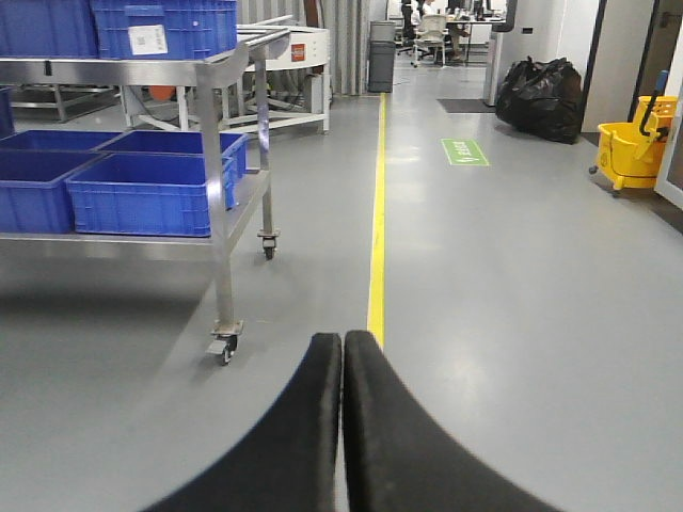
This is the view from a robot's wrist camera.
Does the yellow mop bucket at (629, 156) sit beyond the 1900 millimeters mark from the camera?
yes

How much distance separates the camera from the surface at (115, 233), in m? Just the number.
1.592

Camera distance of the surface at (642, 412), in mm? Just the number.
1468

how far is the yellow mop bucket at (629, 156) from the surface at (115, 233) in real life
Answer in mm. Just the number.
2654

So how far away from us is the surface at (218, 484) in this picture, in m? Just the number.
0.063

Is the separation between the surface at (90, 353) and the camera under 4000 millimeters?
yes

